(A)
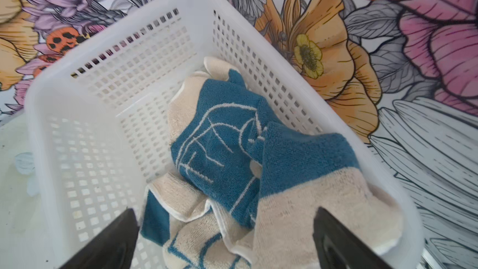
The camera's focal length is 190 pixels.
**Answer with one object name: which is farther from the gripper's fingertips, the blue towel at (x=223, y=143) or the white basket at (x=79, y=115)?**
white basket

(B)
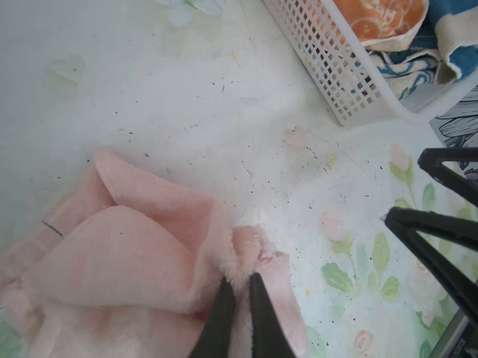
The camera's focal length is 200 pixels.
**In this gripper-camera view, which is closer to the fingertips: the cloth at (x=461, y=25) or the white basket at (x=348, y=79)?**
white basket

